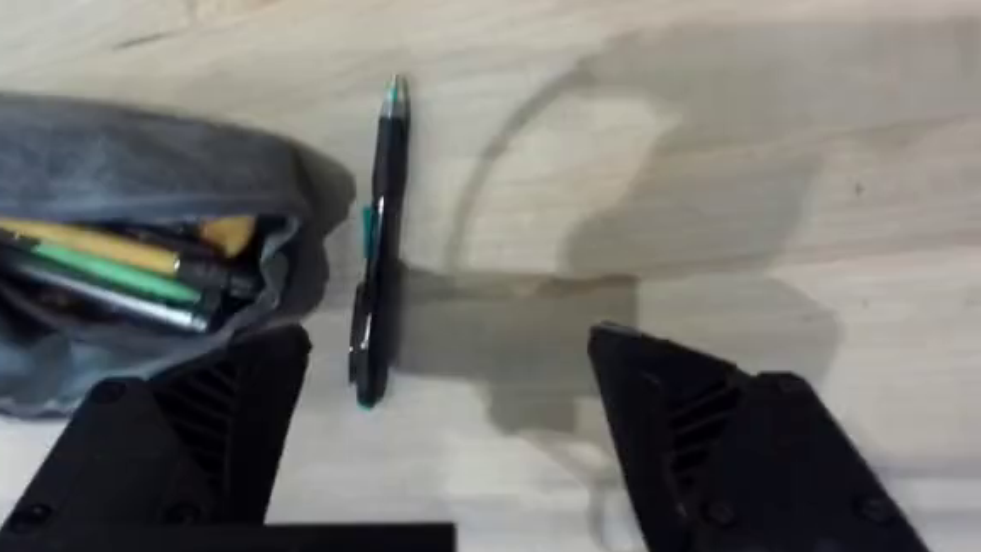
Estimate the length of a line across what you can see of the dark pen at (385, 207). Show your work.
True size ≈ 14.4 cm
Edges: (364, 406), (400, 75)
Apparent size = sqrt((400 - 364)^2 + (406 - 75)^2) = 333 px
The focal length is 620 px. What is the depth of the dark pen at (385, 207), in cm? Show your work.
Distance from the camera = focal length * true size / apparent size = 620 * 14.4 / 333 = 26.8 cm
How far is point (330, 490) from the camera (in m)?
0.309
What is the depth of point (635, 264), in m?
0.248
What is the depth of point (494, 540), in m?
0.291
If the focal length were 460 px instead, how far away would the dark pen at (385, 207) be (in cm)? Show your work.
Distance from the camera = focal length * true size / apparent size = 460 * 14.4 / 333 = 19.9 cm
